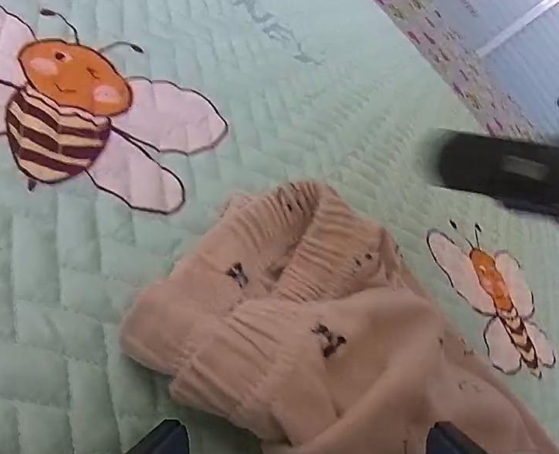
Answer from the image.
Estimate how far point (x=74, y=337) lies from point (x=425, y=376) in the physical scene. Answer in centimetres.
10.0 cm.
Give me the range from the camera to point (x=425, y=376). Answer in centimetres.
15.9 cm.
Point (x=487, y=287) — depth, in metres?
0.409 m.
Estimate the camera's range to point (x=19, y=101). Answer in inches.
7.5 in.
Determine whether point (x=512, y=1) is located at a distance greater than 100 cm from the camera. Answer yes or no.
Yes.
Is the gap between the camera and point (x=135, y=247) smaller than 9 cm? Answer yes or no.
No.
